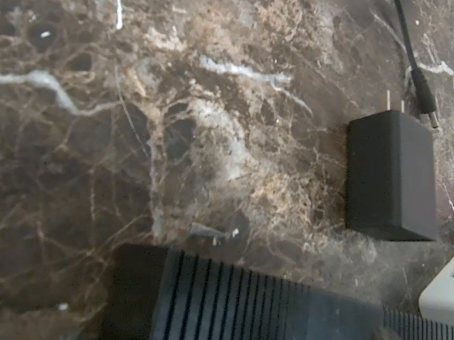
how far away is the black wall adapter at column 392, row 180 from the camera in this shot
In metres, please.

about 0.159 m

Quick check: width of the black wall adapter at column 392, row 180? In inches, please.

about 1.5 in

